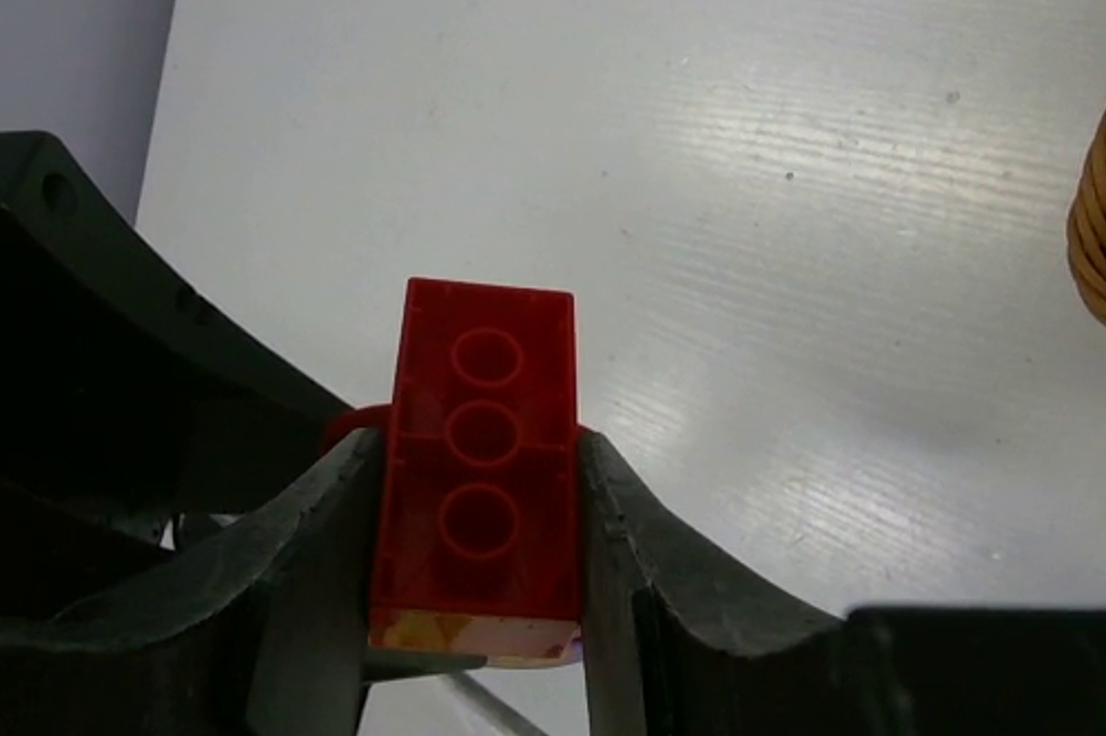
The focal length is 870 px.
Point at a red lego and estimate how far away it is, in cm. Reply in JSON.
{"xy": [479, 526], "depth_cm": 13.5}
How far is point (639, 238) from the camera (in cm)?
38.8
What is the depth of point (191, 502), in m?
0.197
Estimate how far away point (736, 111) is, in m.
0.359
